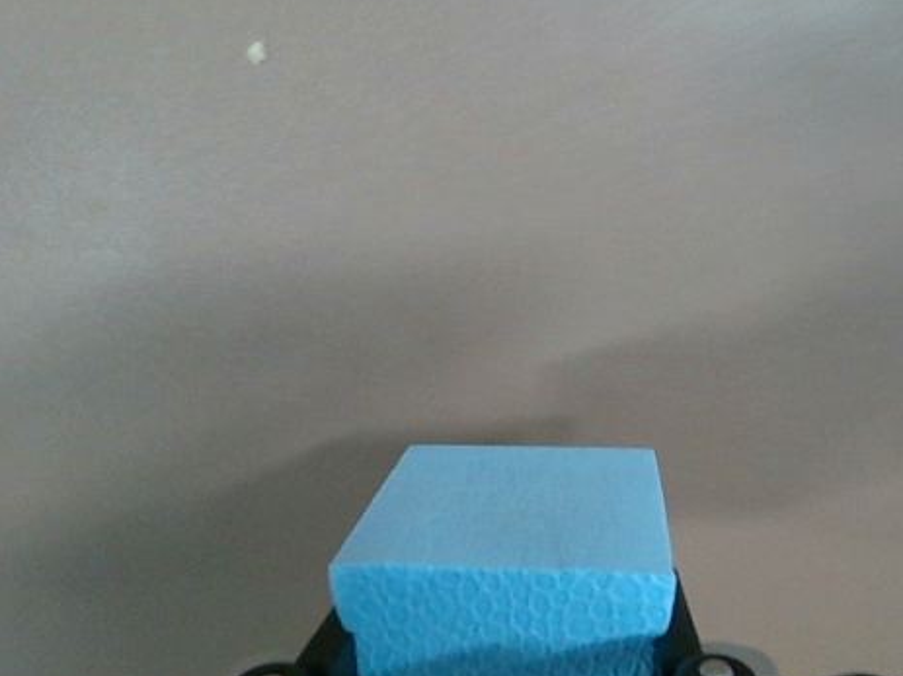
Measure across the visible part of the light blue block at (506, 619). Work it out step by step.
Real span ≈ 5.7 cm
Endpoints: (340, 619), (669, 619)
Apparent span = 669 - 340 = 329 px
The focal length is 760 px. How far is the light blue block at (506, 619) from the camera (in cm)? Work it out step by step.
Depth = focal length * real span / apparent span = 760 * 5.7 / 329 = 13.2 cm
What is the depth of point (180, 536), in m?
0.251
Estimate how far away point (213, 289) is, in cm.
23.2
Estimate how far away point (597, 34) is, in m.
0.221
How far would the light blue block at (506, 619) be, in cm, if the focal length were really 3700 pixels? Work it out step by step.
Depth = focal length * real span / apparent span = 3700 * 5.7 / 329 = 64.1 cm
